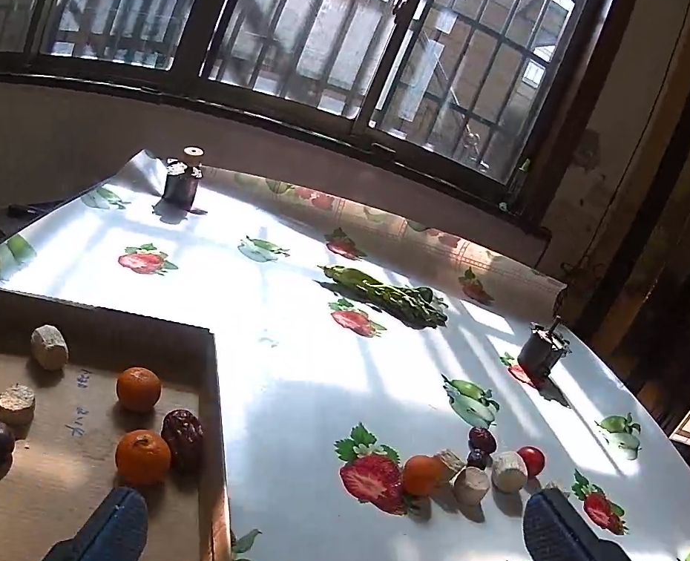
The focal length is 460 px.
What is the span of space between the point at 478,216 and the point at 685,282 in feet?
2.625

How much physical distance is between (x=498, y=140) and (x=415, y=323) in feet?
4.057

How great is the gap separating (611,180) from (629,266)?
33.3cm

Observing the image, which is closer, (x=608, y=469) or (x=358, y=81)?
(x=608, y=469)

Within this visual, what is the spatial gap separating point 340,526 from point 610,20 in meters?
1.790

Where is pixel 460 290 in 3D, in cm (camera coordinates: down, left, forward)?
(1.5, -21.6, 84.1)

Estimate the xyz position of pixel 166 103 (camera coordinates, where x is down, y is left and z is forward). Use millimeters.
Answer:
(-573, 545, 1281)

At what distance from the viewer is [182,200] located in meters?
0.729

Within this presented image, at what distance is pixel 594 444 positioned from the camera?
19.96 inches

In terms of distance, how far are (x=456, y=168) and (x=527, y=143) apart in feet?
0.975

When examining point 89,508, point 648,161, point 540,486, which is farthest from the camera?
point 648,161

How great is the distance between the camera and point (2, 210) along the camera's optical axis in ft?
3.572

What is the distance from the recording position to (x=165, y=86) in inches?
54.31

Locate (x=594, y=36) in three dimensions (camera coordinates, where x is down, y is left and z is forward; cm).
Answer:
(-93.2, -89.2, 131.5)

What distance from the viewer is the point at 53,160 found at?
1286mm

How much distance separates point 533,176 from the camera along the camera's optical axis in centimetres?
152.1

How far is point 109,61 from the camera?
51.76 inches

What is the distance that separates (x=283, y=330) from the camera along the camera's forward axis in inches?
18.92

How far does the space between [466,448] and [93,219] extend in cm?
54.9

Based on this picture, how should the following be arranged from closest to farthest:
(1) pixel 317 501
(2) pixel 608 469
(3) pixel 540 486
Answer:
(1) pixel 317 501 → (3) pixel 540 486 → (2) pixel 608 469

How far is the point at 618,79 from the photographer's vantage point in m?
1.341

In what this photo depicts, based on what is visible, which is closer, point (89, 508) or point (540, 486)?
point (89, 508)

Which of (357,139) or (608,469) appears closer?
(608,469)
